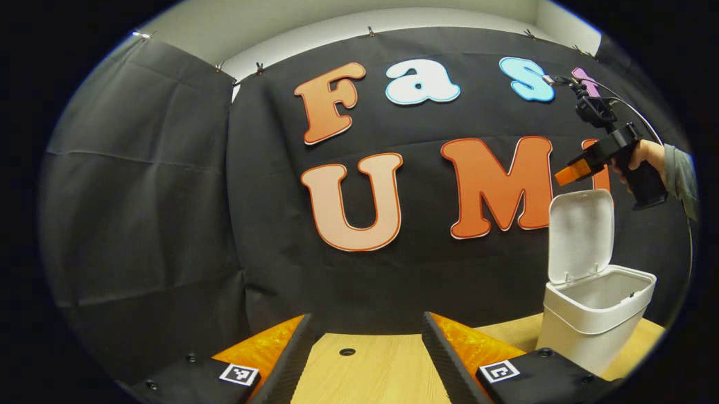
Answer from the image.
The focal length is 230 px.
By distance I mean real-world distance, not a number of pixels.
- the point at (204,103) to the point at (359,196) dist: 690 mm
- distance from camera to the point at (225,283): 548 mm
- estimated depth of the point at (359,196): 634 mm
- depth of the point at (494,199): 518 mm
- distance from camera to the point at (505,324): 483 mm
